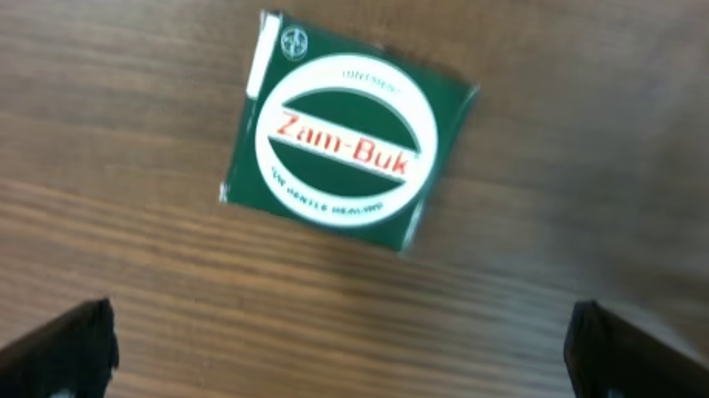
- estimated depth of the dark green ointment box: 15.2 centimeters
- the dark green ointment box breadth: 6.4 centimeters
